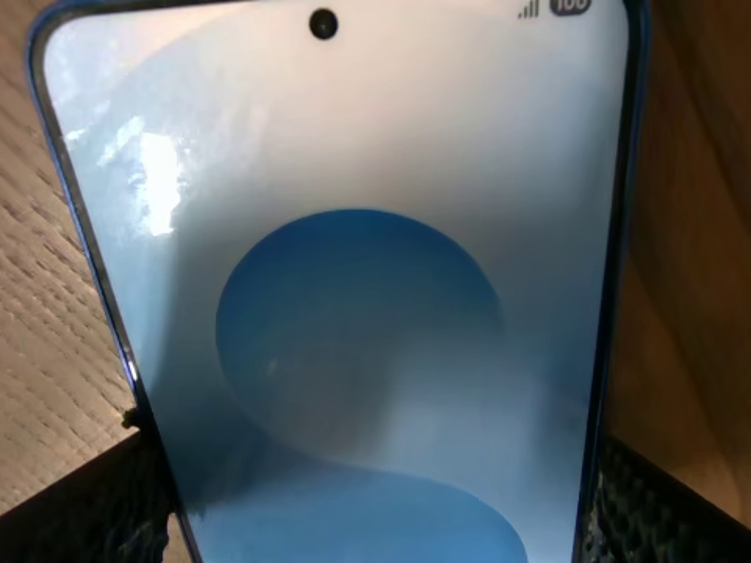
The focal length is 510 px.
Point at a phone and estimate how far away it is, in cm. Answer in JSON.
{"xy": [344, 161], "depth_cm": 6.7}
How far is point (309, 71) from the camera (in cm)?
6.3
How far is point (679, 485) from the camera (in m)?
0.072
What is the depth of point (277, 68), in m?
0.063
